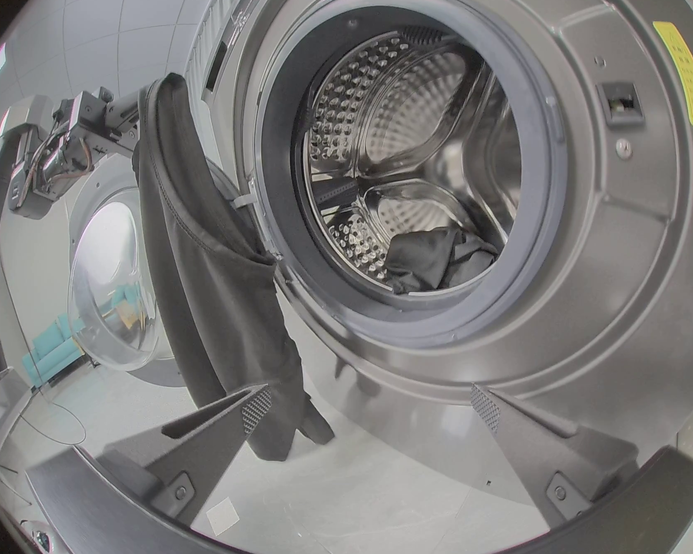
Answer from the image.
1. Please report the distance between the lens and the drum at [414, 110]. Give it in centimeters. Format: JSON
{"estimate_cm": 35.7}
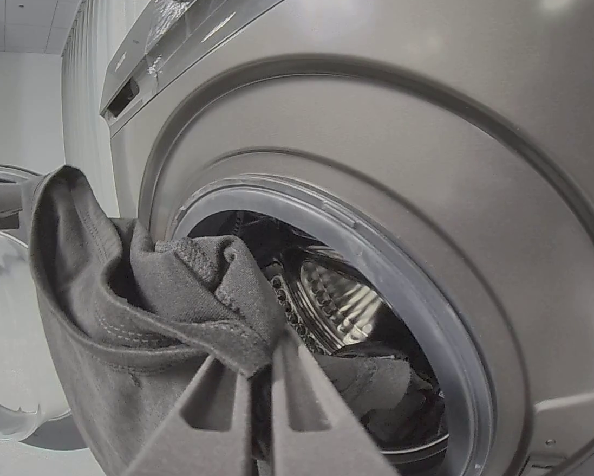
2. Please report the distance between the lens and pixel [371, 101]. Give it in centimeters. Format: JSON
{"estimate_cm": 11.7}
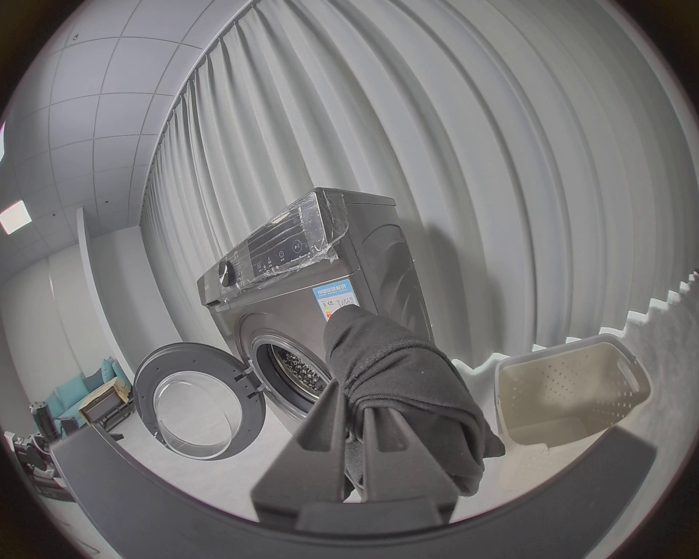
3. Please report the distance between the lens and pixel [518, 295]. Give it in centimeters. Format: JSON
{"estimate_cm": 62.0}
